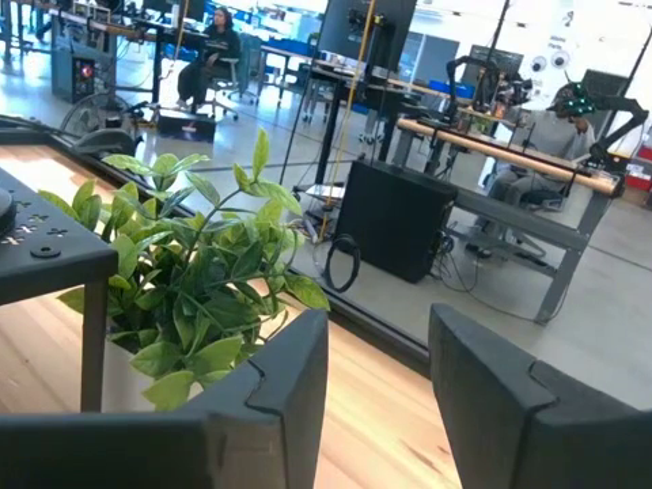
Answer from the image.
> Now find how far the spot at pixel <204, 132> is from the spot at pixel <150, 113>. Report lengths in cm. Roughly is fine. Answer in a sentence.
Measured point to point, the spot at pixel <150, 113> and the spot at pixel <204, 132> are 54 centimetres apart.
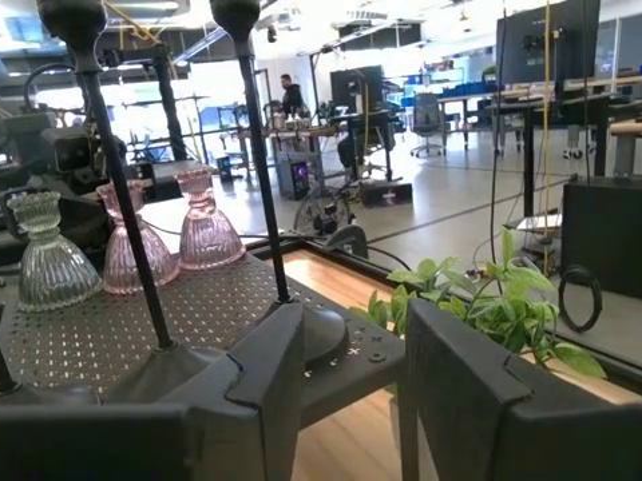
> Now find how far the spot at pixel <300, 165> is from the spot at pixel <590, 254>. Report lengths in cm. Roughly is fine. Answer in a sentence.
Measured point to point, the spot at pixel <590, 254> and the spot at pixel <300, 165> are 380 centimetres apart.
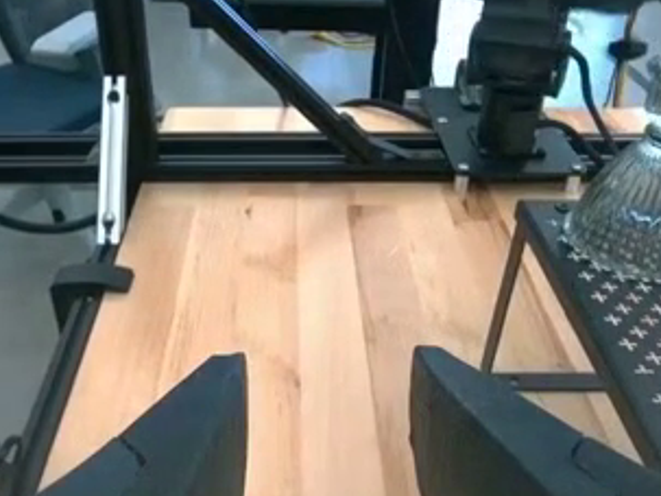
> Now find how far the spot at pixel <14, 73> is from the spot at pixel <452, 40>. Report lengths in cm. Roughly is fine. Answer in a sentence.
Measured point to point, the spot at pixel <452, 40> and the spot at pixel <14, 73> are 143 centimetres apart.
